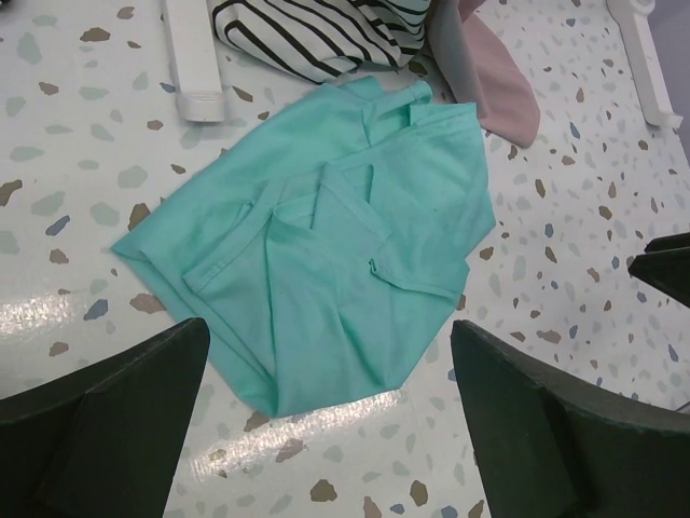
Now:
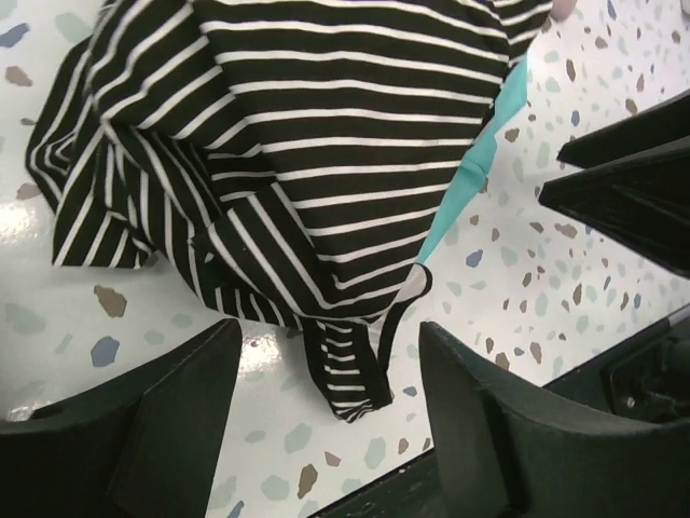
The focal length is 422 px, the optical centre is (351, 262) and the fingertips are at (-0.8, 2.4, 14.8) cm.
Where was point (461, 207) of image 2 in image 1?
[441, 324]
